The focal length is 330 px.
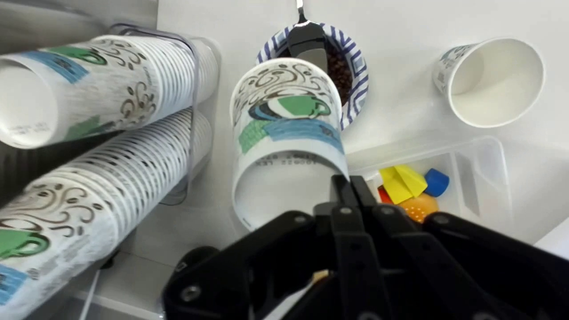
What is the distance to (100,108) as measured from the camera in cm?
24.0

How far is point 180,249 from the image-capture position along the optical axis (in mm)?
600

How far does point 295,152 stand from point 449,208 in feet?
1.337

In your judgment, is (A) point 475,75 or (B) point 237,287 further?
(A) point 475,75

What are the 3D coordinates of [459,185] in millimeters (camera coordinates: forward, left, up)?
(478, -254, -35)

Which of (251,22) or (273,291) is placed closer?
(273,291)

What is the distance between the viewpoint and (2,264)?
0.673 ft

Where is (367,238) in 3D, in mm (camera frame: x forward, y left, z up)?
(102, -25, -24)

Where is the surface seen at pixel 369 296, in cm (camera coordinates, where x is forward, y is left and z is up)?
(7.5, -1.9, -3.1)

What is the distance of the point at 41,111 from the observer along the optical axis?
0.664 feet

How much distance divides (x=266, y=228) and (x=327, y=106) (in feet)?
0.407

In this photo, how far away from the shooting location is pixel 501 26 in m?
0.395

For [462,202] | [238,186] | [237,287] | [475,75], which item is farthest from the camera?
[462,202]

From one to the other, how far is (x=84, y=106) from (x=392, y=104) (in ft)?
1.191

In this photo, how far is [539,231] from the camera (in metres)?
0.490

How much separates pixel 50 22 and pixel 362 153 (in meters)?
0.390

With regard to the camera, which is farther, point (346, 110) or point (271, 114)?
point (346, 110)

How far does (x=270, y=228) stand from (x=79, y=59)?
202 mm

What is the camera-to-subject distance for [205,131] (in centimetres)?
46.7

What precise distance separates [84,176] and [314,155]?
21.3 centimetres

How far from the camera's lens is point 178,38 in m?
0.360

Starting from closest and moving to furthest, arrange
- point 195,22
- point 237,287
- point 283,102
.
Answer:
point 237,287 → point 283,102 → point 195,22

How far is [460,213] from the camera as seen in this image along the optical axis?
49.5 cm
